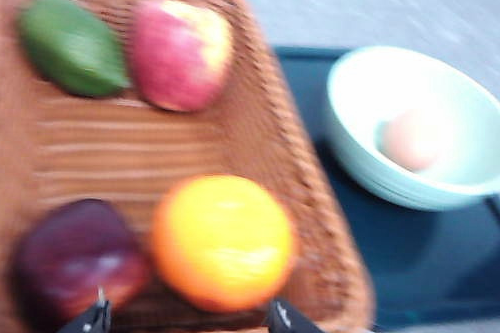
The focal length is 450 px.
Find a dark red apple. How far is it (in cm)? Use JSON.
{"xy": [82, 250], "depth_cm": 20.7}
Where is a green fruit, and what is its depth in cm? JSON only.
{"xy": [71, 45], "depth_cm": 30.4}
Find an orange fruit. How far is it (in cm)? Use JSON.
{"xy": [224, 239], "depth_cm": 22.2}
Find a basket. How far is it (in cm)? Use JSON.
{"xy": [44, 147], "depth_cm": 30.8}
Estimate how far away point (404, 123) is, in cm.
36.9
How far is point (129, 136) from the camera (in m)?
0.330
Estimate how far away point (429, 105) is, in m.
0.383
